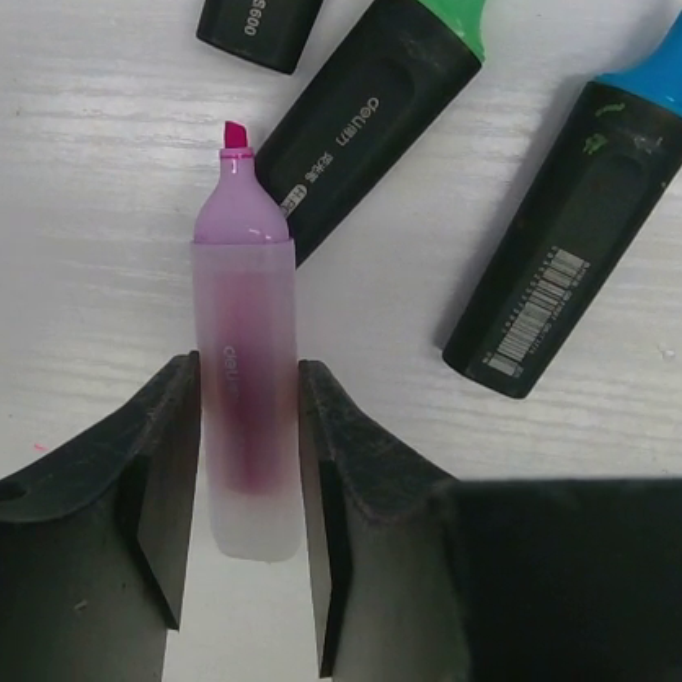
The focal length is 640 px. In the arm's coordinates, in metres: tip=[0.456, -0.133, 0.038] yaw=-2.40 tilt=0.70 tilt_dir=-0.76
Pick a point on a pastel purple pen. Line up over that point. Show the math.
Pastel purple pen: at (243, 253)
Spot straight below the gripper: (250, 369)
Gap right in the image ≈ 0.000 m
Gap up in the image ≈ 0.028 m
Image right, in the arm's axes = (cos(yaw), sin(yaw)) = (cos(-2.40), sin(-2.40)) = (-0.737, -0.675)
Image up, in the arm's axes = (-sin(yaw), cos(yaw)) = (0.675, -0.737)
Move = gap right × image right + gap up × image up = 0.000 × (-0.737, -0.675) + 0.028 × (0.675, -0.737) = (0.019, -0.021) m
Target = tip + move = (0.456, -0.133) + (0.019, -0.021) = (0.475, -0.154) m
Length of the move = √(0.019² + (-0.021)²) = 0.028 m
Already lined up (within 0.02 m)? 0.028 ≥ 0.02, so no
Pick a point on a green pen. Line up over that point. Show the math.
Green pen: at (410, 54)
Spot straight below the gripper: (250, 369)
Gap right in the image ≈ 0.036 m
Gap up in the image ≈ 0.069 m
Image right, in the arm's axes = (cos(yaw), sin(yaw)) = (cos(-2.40), sin(-2.40)) = (-0.737, -0.675)
Image up, in the arm's axes = (-sin(yaw), cos(yaw)) = (0.675, -0.737)
Move = gap right × image right + gap up × image up = 0.036 × (-0.737, -0.675) + 0.069 × (0.675, -0.737) = (0.020, -0.075) m
Target = tip + move = (0.456, -0.133) + (0.020, -0.075) = (0.476, -0.208) m
Length of the move = √(0.020² + (-0.075)²) = 0.078 m
Already lined up (within 0.02 m)? 0.078 ≥ 0.02, so no
